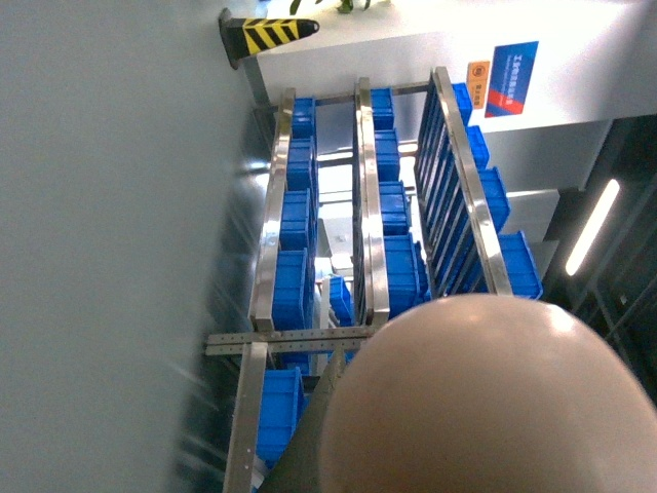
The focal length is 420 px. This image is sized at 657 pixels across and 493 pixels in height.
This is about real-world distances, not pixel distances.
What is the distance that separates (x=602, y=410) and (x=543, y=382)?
0.01m

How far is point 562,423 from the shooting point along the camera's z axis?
74 mm

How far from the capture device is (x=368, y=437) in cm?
8.2

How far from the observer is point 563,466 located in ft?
0.23

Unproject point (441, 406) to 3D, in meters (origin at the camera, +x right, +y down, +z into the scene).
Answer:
(0.020, 0.029, 0.080)

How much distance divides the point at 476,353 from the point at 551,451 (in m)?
0.02

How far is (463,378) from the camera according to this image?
3.25 inches

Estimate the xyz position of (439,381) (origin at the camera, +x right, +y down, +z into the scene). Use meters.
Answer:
(0.021, 0.026, 0.083)

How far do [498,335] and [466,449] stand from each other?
0.081ft

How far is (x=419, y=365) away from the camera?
8.6cm

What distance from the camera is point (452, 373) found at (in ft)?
0.27

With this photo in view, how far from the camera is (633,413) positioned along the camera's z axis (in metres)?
0.08

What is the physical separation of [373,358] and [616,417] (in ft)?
0.16

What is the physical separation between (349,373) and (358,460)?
22 mm

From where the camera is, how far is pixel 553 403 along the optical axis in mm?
78

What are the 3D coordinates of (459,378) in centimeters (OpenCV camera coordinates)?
(2.4, 2.5, 8.3)

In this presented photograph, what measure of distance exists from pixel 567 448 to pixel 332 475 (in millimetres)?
45

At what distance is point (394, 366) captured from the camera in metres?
0.09
